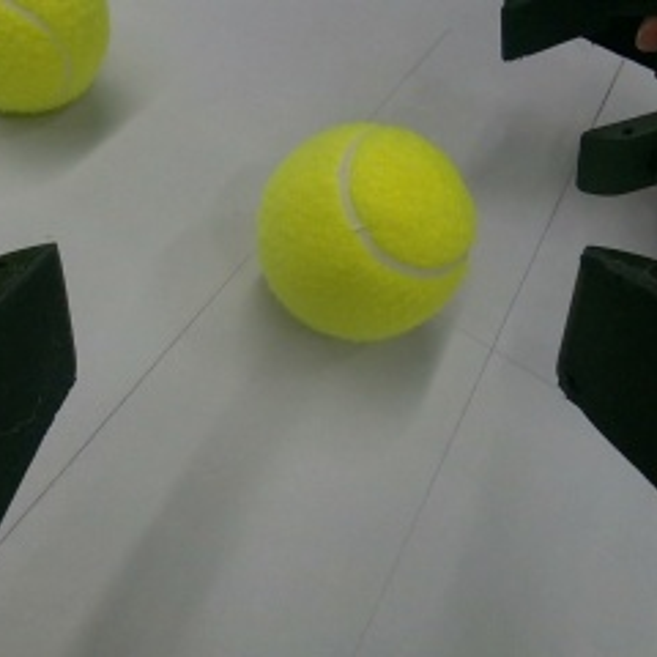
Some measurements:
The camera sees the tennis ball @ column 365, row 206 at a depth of 0.158 m.
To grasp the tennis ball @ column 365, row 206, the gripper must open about 0.062 m.
